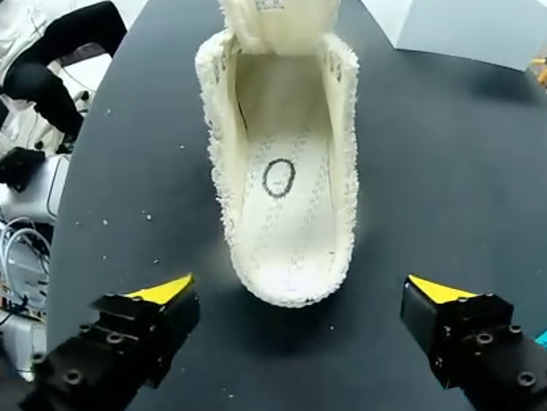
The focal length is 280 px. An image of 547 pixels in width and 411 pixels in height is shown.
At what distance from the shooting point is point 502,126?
0.235 meters

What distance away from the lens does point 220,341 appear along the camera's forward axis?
0.165 meters

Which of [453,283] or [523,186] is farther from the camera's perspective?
[523,186]

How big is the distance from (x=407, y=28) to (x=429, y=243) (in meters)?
0.248

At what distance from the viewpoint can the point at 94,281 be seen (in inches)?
7.02

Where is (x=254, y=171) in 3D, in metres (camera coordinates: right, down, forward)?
(-0.013, -0.024, 0.197)

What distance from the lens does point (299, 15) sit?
0.157 meters

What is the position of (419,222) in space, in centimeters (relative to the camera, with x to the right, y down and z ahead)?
(11.2, 1.4, 19.4)

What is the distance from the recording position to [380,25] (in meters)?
0.296

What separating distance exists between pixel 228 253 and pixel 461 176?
0.209 metres

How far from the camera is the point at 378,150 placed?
0.221 m

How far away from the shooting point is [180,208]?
0.201 m

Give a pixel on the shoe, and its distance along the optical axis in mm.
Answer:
(282, 187), 194 mm

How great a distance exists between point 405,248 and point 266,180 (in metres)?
0.113

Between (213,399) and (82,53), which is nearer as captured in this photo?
(213,399)

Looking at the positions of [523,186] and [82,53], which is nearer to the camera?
[523,186]

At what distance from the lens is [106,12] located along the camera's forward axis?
0.792 metres

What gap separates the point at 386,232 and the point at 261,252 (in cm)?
9.2
